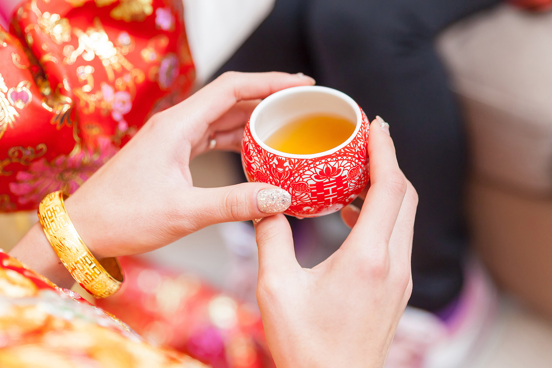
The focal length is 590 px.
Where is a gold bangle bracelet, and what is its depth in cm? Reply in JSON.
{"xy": [77, 250], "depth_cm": 30.0}
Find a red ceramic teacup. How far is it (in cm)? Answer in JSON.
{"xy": [308, 170], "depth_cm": 27.8}
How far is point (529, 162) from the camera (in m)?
0.403
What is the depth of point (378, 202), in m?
0.269
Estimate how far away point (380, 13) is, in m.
0.412
